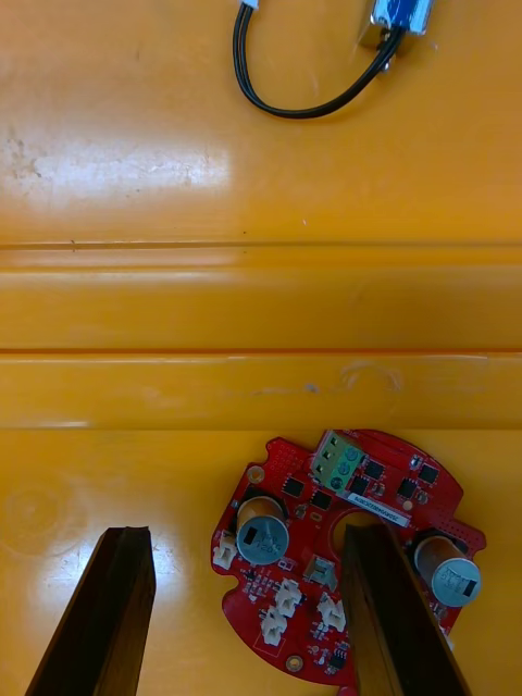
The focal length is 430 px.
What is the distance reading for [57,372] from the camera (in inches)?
3.14

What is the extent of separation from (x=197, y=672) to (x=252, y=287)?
17.4cm

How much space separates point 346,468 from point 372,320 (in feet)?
0.23

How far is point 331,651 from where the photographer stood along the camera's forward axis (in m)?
0.15

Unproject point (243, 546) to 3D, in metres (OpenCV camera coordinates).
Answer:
(-0.002, 0.064, 0.129)

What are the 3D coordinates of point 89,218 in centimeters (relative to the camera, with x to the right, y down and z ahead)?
(-5.2, -3.9, 13.7)

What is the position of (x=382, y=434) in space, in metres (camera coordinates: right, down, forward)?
(0.045, 0.033, 0.147)

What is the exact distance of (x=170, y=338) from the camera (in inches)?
3.10

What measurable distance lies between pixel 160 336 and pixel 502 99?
0.13m

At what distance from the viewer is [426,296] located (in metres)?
0.08

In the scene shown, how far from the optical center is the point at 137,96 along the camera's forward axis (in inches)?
5.11

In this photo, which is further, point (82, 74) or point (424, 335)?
point (82, 74)

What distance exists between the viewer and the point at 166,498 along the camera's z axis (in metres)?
0.15

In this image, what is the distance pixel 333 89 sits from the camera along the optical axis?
5.05 inches

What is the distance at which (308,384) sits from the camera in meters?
0.08

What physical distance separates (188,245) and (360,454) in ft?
0.28

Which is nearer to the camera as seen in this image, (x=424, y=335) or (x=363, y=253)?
(x=424, y=335)

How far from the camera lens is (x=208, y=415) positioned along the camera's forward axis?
0.265ft

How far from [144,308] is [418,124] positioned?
4.16 inches

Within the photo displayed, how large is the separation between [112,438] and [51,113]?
0.355ft

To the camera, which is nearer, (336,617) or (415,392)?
(415,392)
